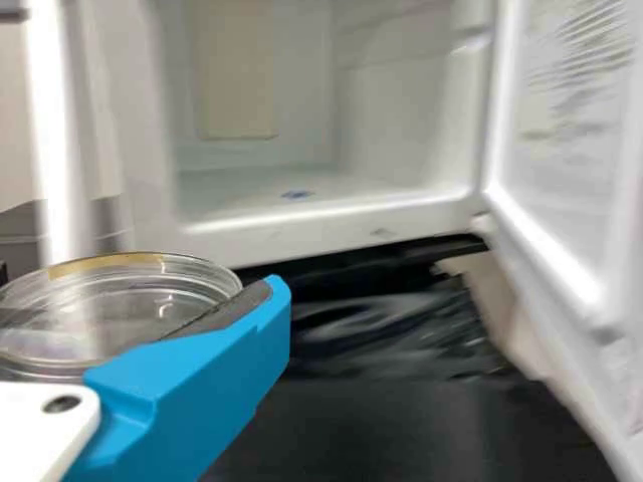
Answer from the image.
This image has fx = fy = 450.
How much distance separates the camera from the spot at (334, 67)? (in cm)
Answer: 53.0
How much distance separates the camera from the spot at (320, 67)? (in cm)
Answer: 53.6
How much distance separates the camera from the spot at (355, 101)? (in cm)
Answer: 50.9
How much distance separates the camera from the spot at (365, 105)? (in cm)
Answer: 49.5
